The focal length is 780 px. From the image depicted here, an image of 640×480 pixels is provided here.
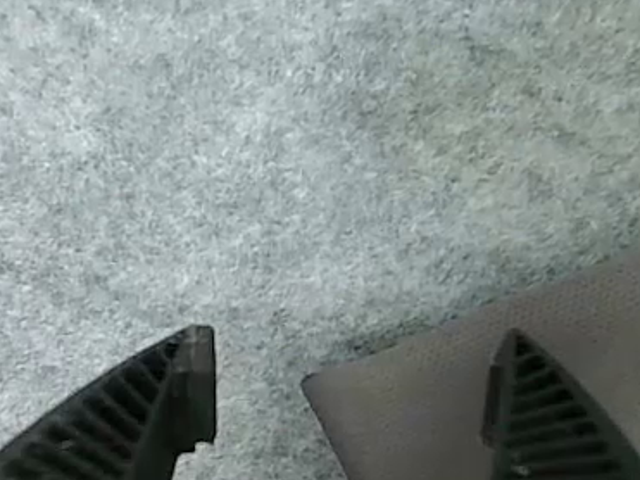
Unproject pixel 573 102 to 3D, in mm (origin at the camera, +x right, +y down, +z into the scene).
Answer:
(56, -30, 178)

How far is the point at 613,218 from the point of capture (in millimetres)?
190

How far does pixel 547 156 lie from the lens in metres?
0.182

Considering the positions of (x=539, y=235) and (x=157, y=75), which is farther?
(x=539, y=235)

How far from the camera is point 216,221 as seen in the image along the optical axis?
176 mm

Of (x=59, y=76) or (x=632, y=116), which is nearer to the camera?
(x=59, y=76)

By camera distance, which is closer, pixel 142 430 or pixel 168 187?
pixel 142 430

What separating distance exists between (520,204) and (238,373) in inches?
3.03

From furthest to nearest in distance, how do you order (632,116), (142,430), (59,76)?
1. (632,116)
2. (59,76)
3. (142,430)

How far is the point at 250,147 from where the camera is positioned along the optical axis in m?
0.171

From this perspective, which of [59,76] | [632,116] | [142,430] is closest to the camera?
[142,430]

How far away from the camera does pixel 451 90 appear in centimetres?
17.3

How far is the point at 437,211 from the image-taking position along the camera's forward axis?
18.3 cm

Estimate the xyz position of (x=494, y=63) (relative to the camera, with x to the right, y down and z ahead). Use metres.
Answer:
(0.037, -0.038, 0.172)

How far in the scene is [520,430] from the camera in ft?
0.346

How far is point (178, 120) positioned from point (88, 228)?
0.032 metres

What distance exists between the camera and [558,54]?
174 millimetres

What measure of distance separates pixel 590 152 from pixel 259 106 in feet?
0.248

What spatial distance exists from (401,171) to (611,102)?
0.048m

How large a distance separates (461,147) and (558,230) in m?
0.032

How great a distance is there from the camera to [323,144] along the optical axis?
173mm

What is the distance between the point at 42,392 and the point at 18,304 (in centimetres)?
2.4

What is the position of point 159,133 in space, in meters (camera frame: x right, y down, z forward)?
(-0.035, -0.023, 0.167)
